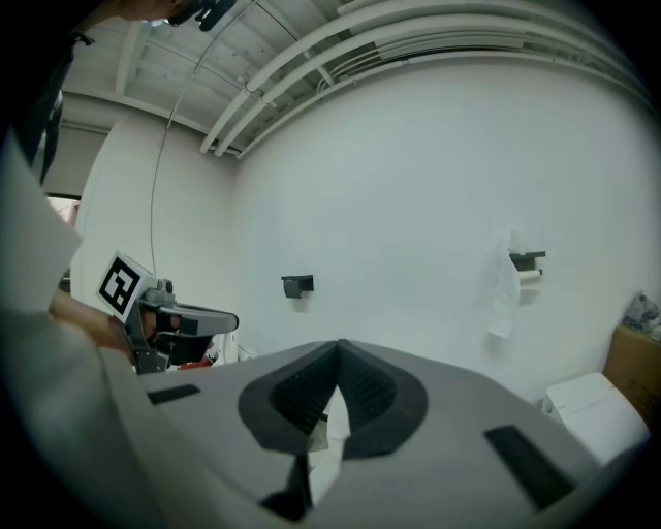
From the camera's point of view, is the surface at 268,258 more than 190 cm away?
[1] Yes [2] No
2
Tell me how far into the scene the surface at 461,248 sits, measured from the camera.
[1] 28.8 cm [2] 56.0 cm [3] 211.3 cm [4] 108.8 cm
2
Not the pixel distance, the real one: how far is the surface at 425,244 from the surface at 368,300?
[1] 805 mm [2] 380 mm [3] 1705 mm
2
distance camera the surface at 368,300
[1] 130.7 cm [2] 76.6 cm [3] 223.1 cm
2
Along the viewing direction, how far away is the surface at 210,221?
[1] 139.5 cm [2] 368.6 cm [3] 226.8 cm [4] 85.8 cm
1
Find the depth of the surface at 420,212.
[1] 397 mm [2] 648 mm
2
